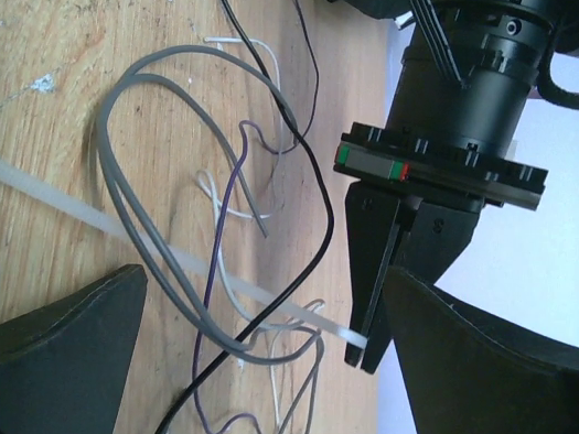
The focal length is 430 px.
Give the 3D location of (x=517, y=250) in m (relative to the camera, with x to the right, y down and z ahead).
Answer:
(0.326, 0.048, 0.623)

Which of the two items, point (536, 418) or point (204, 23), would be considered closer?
point (536, 418)

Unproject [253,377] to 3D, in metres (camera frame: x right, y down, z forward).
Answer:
(-0.021, 0.093, 0.249)

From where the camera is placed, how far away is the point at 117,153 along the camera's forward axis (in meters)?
0.15

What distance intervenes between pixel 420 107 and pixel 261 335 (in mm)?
156

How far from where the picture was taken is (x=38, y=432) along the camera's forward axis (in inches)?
3.11

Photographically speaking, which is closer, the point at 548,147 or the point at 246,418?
the point at 246,418

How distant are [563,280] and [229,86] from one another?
0.58 metres

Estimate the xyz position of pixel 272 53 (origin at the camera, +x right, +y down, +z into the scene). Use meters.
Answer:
(-0.010, -0.103, 0.272)

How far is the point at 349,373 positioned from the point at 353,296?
0.30 metres

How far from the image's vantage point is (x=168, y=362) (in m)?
0.17

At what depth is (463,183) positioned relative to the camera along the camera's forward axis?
0.17 m

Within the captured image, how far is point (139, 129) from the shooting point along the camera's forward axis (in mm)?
158

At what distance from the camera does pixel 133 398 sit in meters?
0.15

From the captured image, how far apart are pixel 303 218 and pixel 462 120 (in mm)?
164

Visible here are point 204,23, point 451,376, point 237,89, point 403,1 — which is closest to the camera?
point 451,376

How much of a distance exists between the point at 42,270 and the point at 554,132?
2.224 feet

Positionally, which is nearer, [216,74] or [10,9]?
[10,9]

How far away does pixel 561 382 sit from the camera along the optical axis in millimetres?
62

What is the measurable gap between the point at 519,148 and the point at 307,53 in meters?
0.43

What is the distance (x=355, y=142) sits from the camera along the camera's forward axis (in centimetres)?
18.8

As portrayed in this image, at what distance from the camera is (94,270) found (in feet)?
0.45

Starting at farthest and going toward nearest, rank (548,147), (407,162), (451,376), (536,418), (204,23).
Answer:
(548,147), (204,23), (407,162), (451,376), (536,418)
